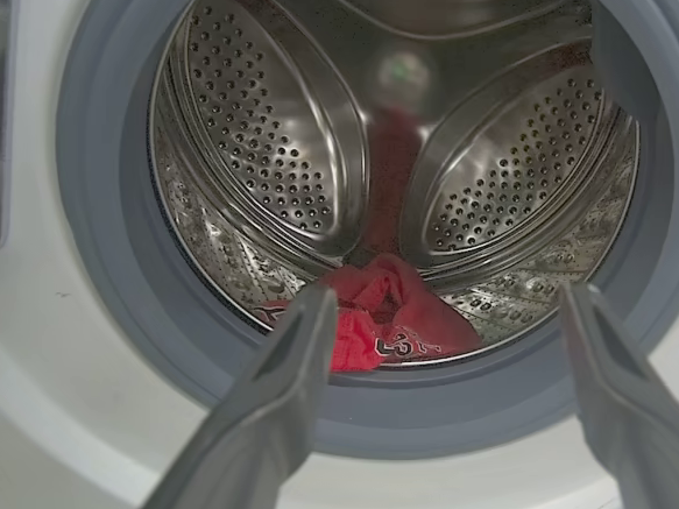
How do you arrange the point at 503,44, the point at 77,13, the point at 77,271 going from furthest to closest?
the point at 503,44, the point at 77,271, the point at 77,13

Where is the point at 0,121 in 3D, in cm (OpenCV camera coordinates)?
(-15.3, -6.1, 29.8)

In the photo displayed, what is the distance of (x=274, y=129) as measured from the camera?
27.05 inches

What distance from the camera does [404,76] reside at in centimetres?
63.0

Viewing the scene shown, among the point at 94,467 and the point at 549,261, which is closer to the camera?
the point at 94,467

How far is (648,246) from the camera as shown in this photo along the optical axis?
0.308 meters

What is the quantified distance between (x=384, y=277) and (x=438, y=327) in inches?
3.31

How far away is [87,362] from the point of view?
1.198 feet

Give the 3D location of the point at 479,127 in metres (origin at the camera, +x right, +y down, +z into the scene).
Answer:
(0.158, -0.145, 0.645)

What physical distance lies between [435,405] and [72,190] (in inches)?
9.69

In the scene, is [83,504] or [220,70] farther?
[220,70]

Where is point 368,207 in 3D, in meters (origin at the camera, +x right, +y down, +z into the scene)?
(0.036, -0.055, 0.706)

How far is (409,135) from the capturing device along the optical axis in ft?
2.162

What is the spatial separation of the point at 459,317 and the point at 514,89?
0.880 ft

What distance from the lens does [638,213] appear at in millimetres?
333

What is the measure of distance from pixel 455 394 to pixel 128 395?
205 mm

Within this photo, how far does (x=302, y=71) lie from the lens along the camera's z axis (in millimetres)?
640

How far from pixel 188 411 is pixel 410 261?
1.334ft

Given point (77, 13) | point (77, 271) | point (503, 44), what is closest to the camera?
point (77, 13)

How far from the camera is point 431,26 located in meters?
0.600

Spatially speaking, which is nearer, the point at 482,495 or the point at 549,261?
the point at 482,495

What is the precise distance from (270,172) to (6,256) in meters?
0.399

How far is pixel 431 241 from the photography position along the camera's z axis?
2.357ft
